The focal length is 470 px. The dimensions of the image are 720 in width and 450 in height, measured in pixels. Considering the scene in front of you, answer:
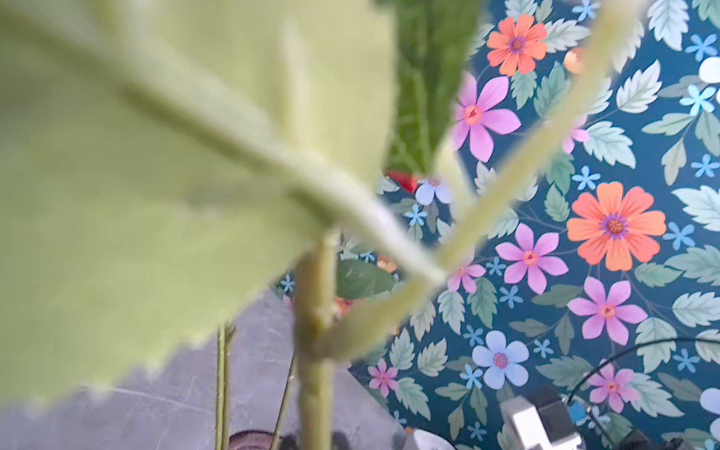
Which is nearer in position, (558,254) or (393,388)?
(558,254)

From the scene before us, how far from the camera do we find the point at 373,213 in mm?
69

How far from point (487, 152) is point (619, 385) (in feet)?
1.239

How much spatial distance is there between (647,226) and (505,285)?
21.5 centimetres

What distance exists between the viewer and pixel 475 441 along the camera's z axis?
83.3 cm

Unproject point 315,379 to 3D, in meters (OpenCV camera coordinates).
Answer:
(-0.008, 0.023, 0.076)

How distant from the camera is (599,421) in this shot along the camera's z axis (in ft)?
2.479

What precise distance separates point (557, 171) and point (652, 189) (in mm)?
123

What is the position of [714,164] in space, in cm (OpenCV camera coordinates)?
(47.1, -7.8, 66.5)

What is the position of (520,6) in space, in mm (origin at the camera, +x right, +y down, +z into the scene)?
(248, -322, 737)

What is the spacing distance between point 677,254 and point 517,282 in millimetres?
215

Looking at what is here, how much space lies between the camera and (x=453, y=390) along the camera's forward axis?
2.760ft

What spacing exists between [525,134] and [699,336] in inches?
13.73

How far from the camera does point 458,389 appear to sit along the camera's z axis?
0.837 metres

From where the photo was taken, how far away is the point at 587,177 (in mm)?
727

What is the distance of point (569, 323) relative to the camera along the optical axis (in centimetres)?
75.9

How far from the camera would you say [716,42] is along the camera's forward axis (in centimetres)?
64.8

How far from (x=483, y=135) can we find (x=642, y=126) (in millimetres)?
218

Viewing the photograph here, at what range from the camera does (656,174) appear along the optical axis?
2.271ft
